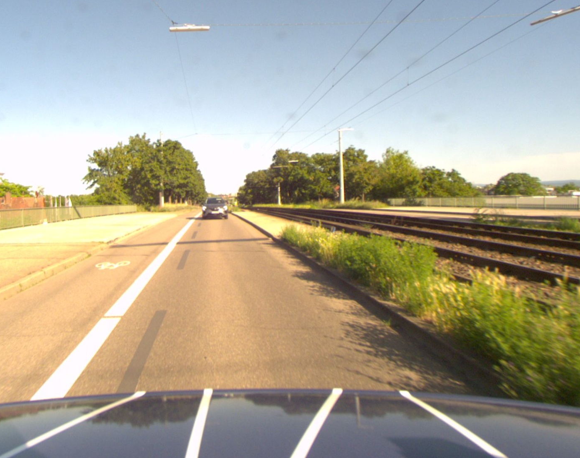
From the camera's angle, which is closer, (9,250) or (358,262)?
(358,262)

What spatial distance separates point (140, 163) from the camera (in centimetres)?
5216

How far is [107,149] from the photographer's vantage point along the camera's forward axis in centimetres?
5051

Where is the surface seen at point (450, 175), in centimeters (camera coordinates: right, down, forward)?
(1941, -710, 5350)

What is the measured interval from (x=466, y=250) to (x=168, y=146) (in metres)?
55.4

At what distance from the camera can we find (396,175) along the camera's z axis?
54.6 meters

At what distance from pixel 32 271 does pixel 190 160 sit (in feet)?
175

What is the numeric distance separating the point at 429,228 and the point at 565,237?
380 cm

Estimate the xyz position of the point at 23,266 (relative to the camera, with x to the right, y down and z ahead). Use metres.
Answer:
(-6.23, 0.91, 7.92)

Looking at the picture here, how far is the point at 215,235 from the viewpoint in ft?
51.9

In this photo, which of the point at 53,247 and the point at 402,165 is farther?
the point at 402,165

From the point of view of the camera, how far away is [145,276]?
784 cm

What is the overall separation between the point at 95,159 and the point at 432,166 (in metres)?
46.0

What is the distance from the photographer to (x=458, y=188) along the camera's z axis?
4525 centimetres

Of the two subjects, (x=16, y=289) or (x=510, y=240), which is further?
(x=510, y=240)

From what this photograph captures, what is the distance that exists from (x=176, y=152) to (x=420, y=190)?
3469 centimetres

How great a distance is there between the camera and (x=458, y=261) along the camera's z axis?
768 centimetres

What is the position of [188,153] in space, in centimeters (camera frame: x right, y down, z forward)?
(-1688, -1227, 5965)

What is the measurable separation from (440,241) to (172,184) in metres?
52.6

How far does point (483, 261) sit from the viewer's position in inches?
341

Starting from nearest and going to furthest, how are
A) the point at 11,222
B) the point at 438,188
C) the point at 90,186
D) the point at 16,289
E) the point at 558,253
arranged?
the point at 16,289, the point at 558,253, the point at 11,222, the point at 438,188, the point at 90,186

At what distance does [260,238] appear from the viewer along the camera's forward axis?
14.6 meters

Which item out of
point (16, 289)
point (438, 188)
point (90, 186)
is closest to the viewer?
point (16, 289)
